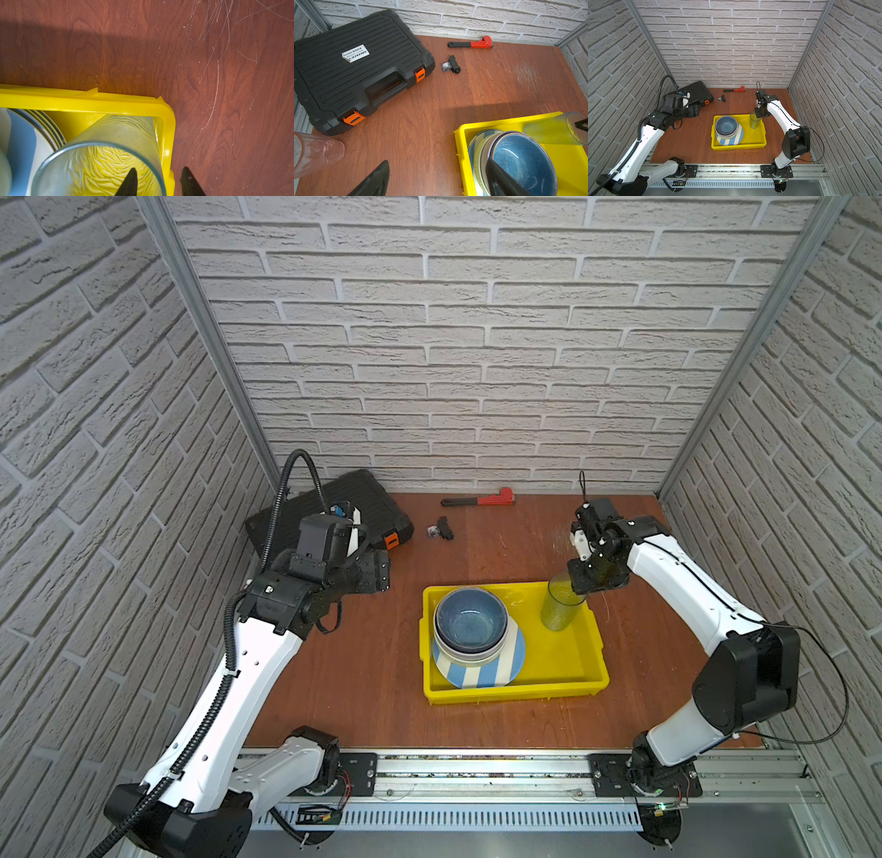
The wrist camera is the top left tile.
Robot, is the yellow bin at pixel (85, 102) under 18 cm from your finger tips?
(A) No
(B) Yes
(B)
